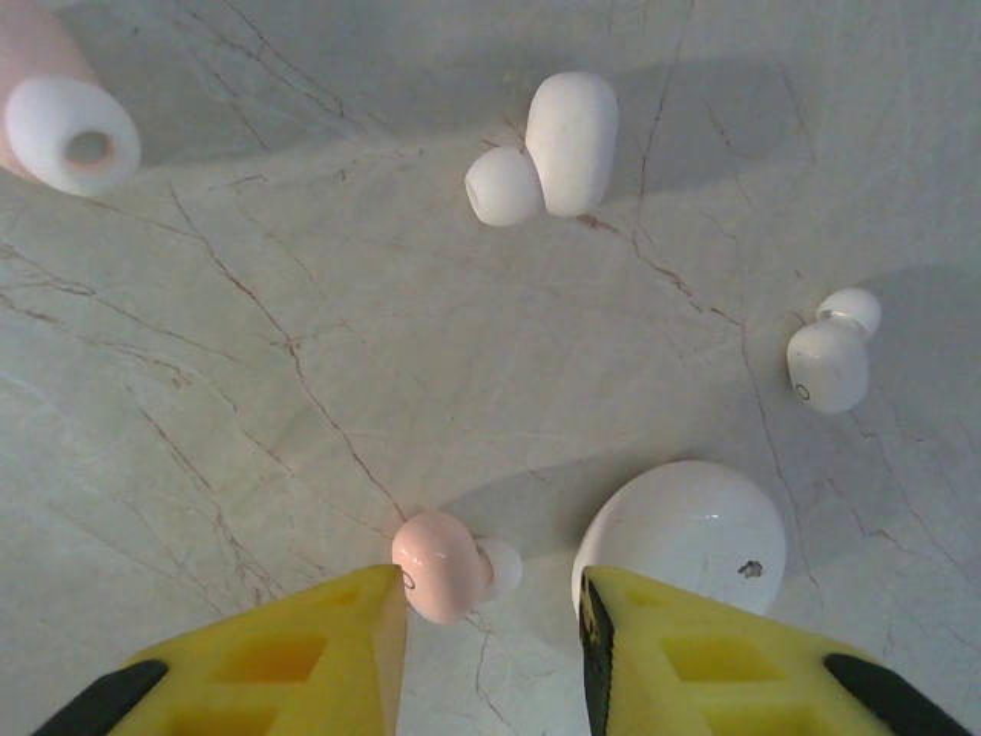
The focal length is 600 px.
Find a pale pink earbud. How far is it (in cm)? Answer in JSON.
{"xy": [442, 566], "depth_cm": 10.7}
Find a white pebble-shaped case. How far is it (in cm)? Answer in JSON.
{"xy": [678, 537], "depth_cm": 11.6}
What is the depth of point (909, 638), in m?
0.202
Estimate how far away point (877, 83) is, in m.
0.123
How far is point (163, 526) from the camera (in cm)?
9.8
